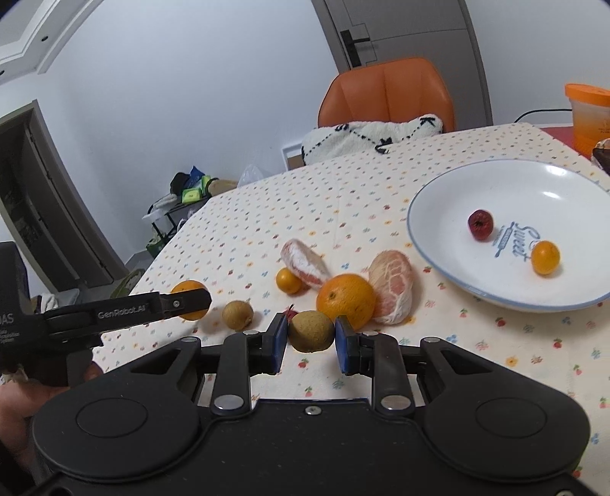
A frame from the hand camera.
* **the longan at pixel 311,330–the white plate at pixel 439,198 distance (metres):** 0.19
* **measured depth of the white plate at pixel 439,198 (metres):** 0.25
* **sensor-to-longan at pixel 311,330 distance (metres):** 0.13
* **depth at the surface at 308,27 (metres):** 1.26
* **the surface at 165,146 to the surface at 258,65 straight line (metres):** 0.91
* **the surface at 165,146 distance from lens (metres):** 1.79
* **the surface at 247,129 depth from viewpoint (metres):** 1.68
